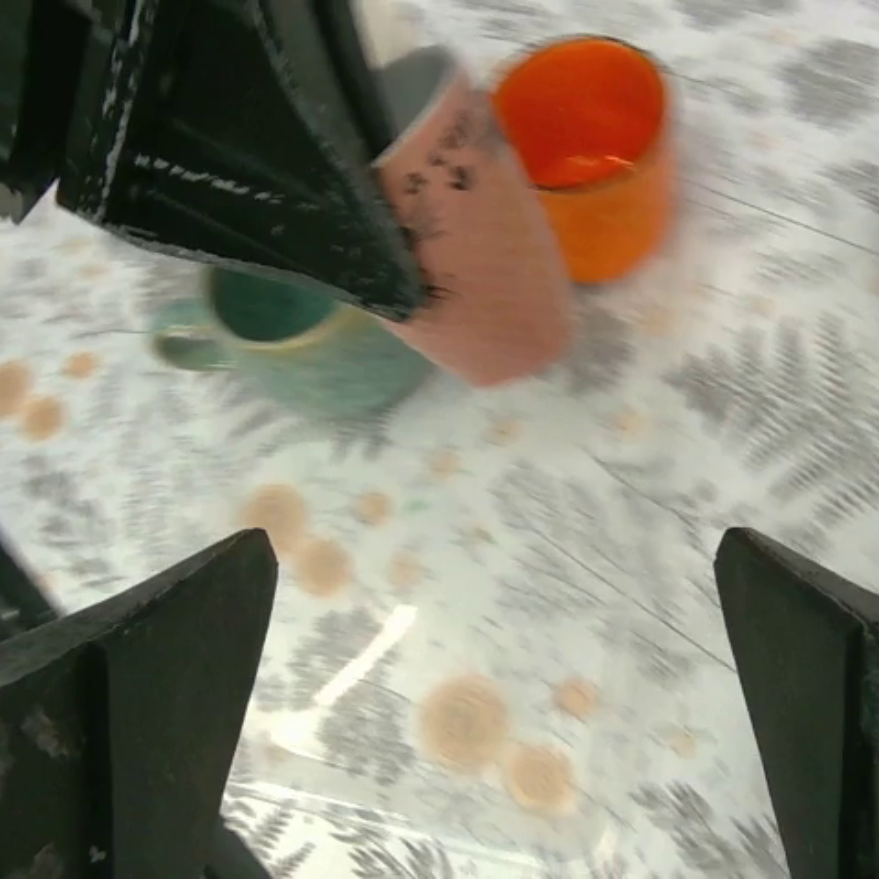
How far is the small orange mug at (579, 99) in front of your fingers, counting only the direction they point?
30.8 centimeters
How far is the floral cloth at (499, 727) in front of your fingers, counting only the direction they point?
5.1 centimeters
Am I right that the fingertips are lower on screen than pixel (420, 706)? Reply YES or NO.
NO
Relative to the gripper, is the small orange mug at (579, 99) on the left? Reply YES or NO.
NO
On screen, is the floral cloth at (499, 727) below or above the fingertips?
below
